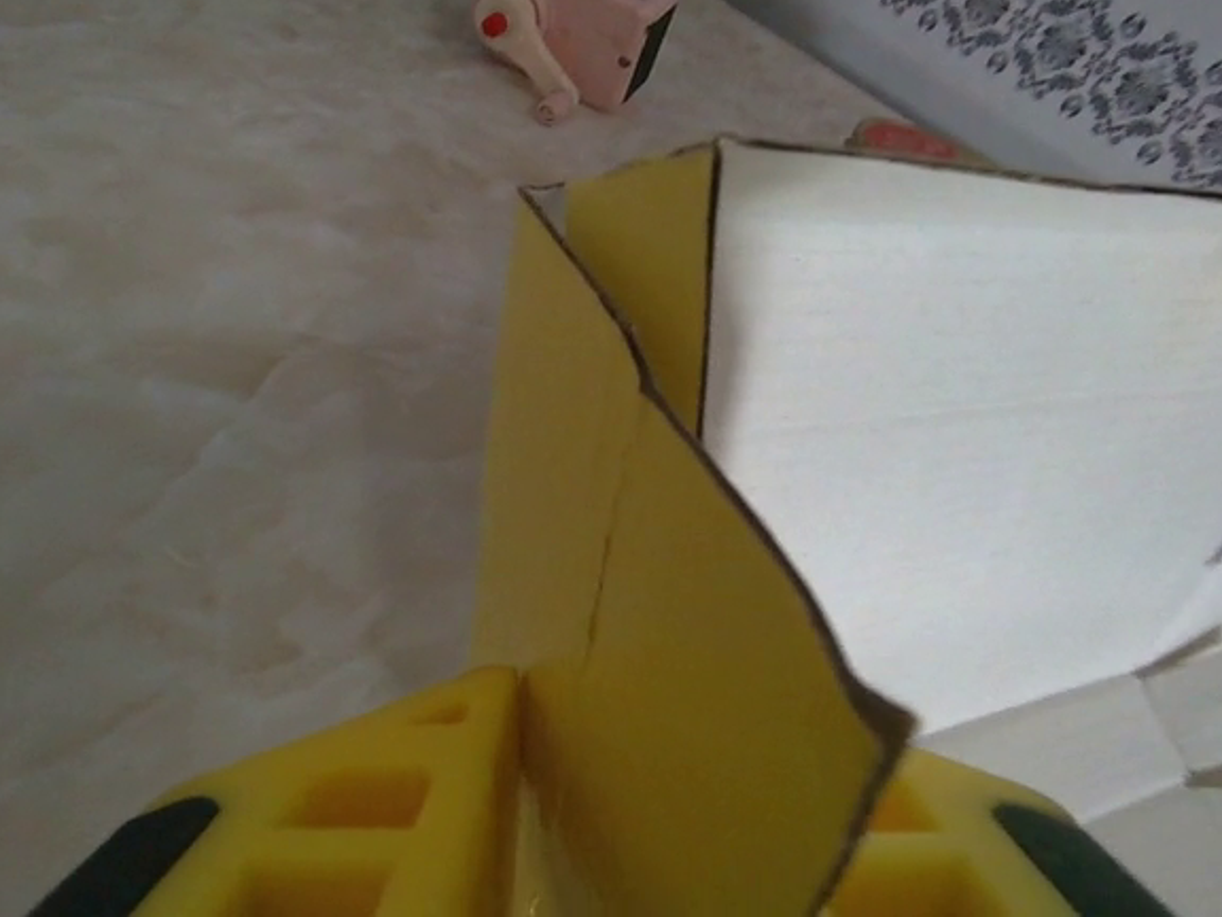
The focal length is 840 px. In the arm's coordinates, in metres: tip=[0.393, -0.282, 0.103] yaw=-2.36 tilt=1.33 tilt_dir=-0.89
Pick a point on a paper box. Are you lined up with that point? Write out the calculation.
Paper box: pixel (947, 423)
Where the gripper would land if lowered vertically: below the image
Offset right in the image ≈ 0.046 m
Offset up in the image ≈ 0.045 m
Image right, in the arm's axes = (cos(yaw), sin(yaw)) = (cos(-2.36), sin(-2.36)) = (-0.710, -0.704)
Image up, in the arm's axes = (-sin(yaw), cos(yaw)) = (0.704, -0.710)
Move = offset right * image right + offset up * image up = 0.046 * (-0.710, -0.704) + 0.045 * (0.704, -0.710) = (-0.001, -0.064) m
New position = tip + move = (0.393, -0.282) + (-0.001, -0.064) = (0.392, -0.346) m
Distance to move = sqrt((-0.001)^2 + (-0.064)^2) = 0.064 m
Lined up (within 0.02 m)? 0.064 >= 0.02, so no
